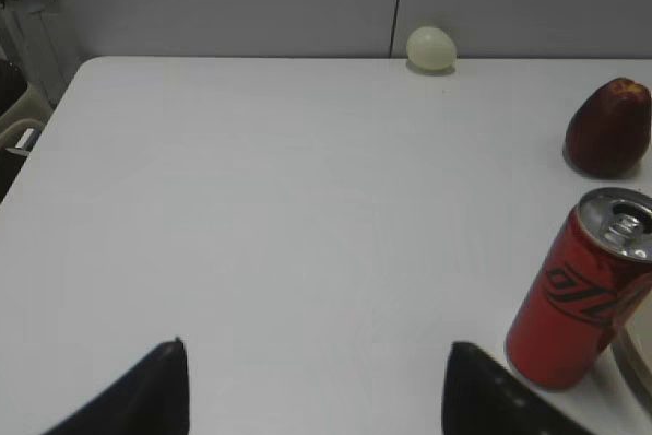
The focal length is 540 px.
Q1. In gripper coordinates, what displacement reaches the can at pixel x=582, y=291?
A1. 148 mm right / 59 mm down / 163 mm forward

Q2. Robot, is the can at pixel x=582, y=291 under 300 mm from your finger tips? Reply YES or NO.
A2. YES

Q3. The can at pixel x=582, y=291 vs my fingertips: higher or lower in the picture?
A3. higher

